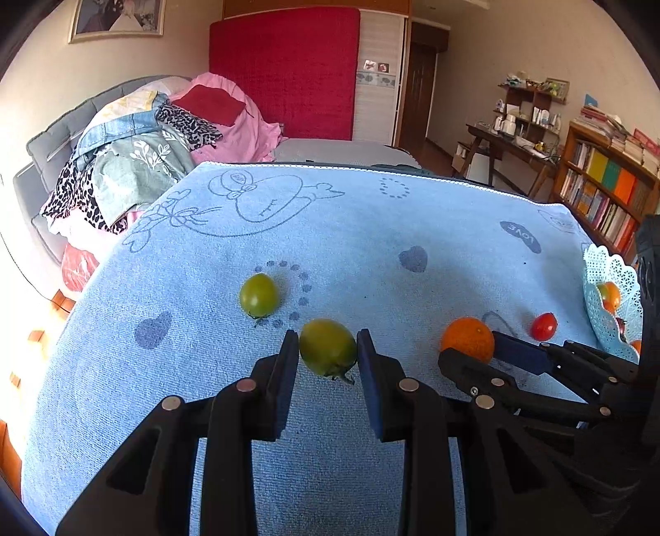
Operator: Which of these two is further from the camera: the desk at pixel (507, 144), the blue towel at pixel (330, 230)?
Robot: The desk
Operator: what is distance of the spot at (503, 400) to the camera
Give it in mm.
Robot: 81 millimeters
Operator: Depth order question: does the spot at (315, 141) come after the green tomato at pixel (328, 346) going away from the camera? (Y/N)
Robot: Y
